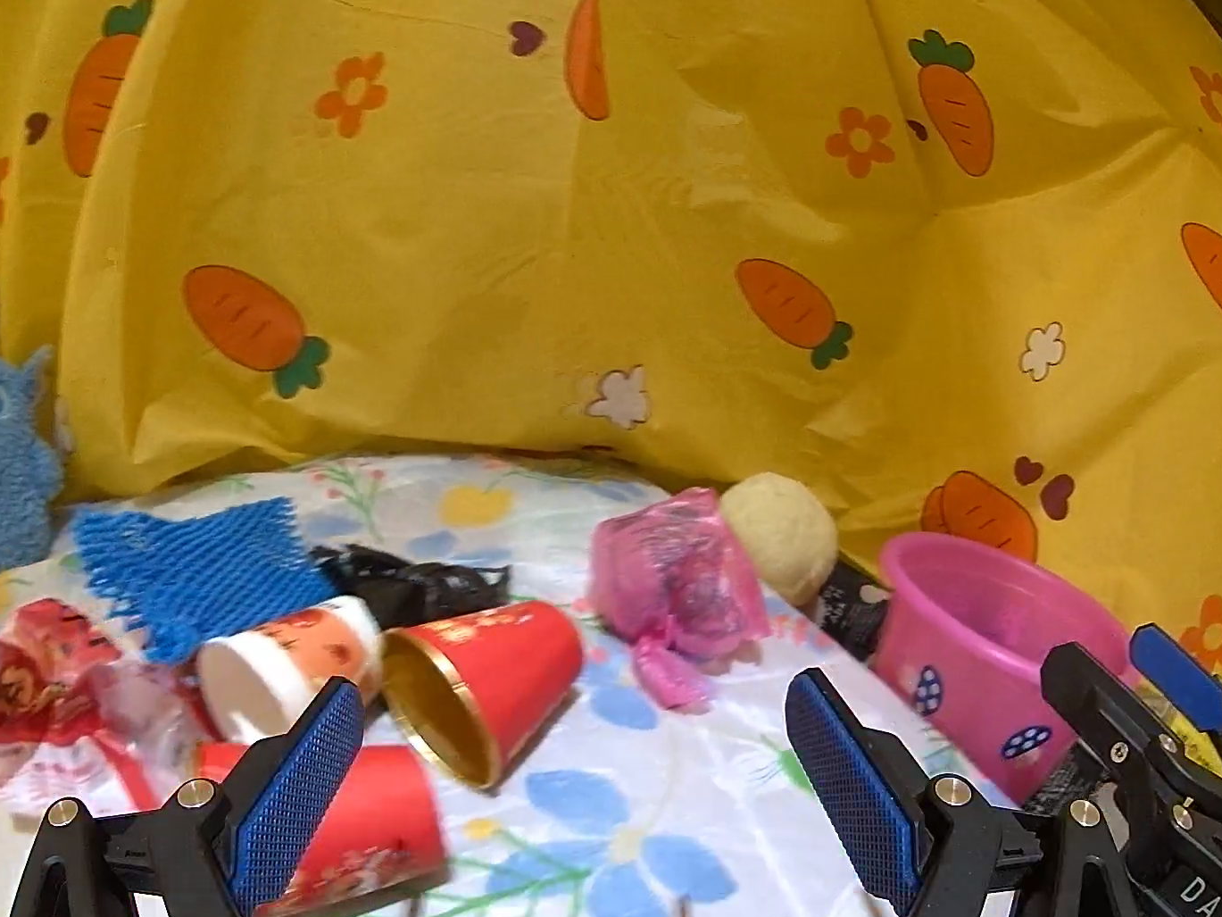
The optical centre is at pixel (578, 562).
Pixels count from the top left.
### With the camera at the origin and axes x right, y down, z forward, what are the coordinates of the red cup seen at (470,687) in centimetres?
(-4.2, 6.2, 21.0)

